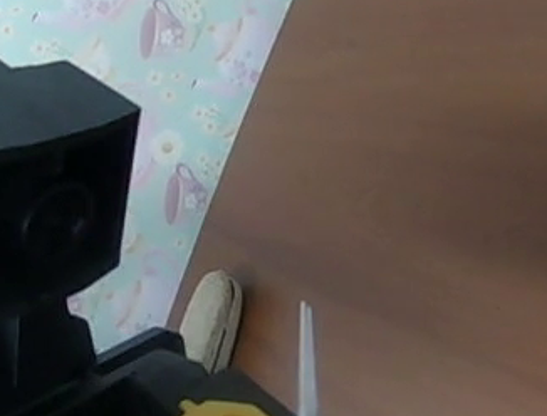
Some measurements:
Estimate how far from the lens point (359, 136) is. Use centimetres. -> Roughly 56.0 centimetres from the viewpoint.
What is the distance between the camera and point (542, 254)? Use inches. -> 14.7 inches or so.
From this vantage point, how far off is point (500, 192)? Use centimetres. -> That's 41.7 centimetres.
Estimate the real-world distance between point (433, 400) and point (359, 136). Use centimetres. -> Best guess: 23.3 centimetres.
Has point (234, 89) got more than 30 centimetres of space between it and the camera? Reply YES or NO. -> YES
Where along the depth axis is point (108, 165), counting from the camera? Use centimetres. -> That's 14.3 centimetres.
